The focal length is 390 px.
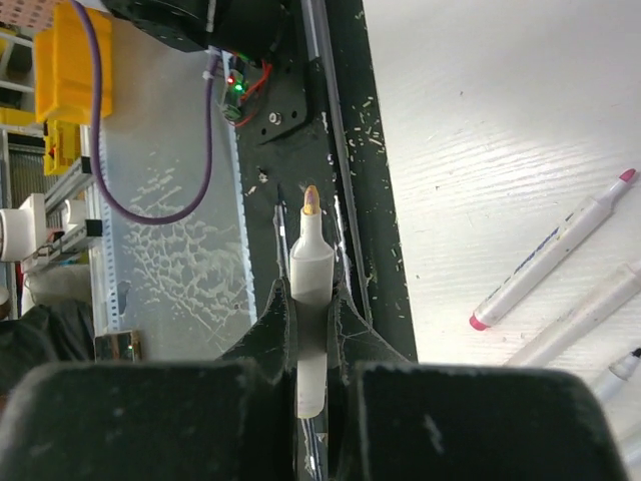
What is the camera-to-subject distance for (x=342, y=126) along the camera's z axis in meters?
0.32

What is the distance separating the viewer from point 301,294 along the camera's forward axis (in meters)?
0.12

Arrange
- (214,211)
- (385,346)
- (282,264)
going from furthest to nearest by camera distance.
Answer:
(214,211) > (282,264) > (385,346)

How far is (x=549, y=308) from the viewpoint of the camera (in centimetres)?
20.8

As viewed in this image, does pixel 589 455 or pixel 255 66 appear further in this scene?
pixel 255 66

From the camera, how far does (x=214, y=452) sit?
3.0 cm

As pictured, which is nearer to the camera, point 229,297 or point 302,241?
point 302,241

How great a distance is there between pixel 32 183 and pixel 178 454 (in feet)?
12.90

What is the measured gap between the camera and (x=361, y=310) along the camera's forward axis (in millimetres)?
298

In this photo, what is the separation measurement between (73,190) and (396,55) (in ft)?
2.24

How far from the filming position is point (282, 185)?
344mm

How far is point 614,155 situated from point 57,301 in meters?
1.13

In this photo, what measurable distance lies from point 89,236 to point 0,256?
30.8 centimetres

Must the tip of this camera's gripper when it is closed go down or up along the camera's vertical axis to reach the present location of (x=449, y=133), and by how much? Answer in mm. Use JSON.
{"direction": "up", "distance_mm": 85}

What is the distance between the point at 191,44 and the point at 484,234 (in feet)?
0.81

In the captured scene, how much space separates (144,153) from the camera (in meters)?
0.54

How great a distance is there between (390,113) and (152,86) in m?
0.39

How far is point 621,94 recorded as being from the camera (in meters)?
0.18

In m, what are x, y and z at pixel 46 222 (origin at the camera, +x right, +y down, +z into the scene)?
(-0.570, -0.039, 0.806)

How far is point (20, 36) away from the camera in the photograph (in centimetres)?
355.8

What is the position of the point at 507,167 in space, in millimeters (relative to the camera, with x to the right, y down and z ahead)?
(106, -42, 221)

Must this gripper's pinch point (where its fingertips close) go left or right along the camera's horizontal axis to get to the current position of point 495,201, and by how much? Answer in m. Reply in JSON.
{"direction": "right", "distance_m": 0.103}

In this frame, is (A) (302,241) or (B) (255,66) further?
(B) (255,66)

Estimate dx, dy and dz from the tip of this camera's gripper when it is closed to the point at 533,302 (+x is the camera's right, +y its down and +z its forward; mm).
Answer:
(119, 16, 63)

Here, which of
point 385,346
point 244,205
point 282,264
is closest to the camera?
point 385,346

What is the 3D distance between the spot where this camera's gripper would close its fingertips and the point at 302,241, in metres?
0.04

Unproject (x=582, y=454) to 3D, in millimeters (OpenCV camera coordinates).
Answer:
(20, 16, 30)
